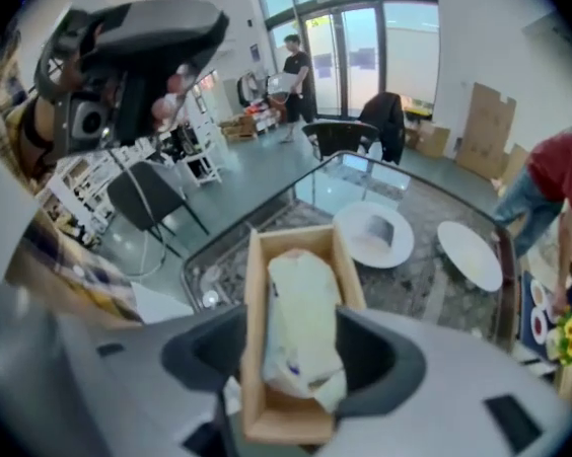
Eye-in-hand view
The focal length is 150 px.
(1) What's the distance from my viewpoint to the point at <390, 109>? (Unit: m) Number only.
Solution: 0.989
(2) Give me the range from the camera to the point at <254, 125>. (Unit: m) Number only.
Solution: 2.774
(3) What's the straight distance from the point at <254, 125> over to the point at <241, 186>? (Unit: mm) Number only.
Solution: 1894
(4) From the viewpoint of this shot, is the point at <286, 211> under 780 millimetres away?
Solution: Yes.
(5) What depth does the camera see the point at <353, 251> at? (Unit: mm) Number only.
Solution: 254
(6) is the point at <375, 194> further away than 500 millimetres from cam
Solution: No.
